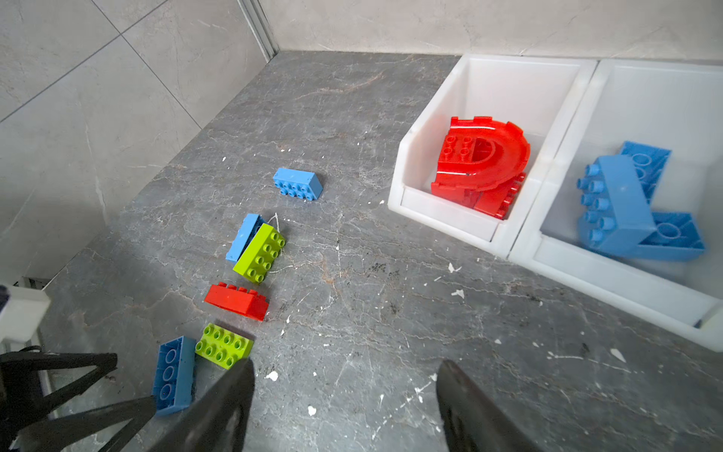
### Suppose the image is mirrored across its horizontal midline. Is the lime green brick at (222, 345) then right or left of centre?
Left

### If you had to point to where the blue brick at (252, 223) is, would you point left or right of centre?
Left

